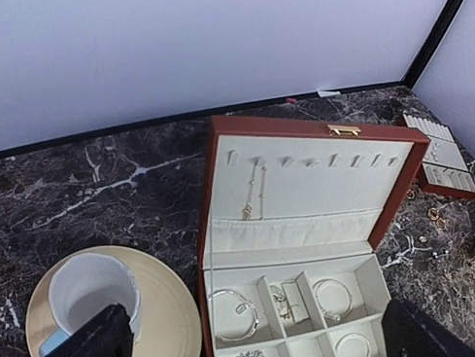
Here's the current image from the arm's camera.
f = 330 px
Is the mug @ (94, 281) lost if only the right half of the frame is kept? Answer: yes
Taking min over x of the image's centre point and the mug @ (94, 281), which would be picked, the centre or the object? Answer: the object
